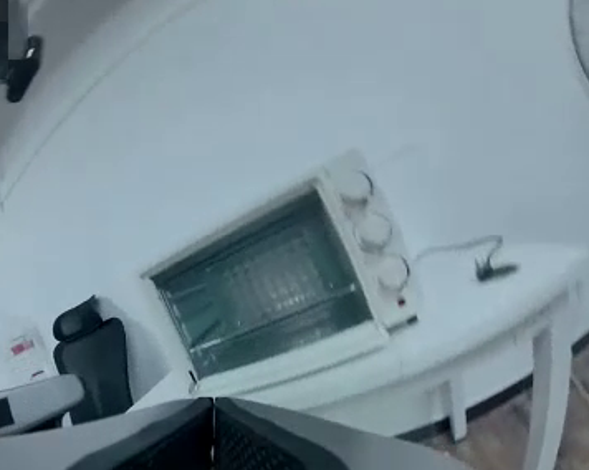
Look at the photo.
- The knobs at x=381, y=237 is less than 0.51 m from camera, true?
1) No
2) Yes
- 2
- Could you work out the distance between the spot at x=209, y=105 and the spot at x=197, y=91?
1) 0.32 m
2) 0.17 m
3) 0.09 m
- 3
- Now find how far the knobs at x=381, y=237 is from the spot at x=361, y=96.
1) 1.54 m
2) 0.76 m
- 2
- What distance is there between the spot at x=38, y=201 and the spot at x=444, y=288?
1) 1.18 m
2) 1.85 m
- 2
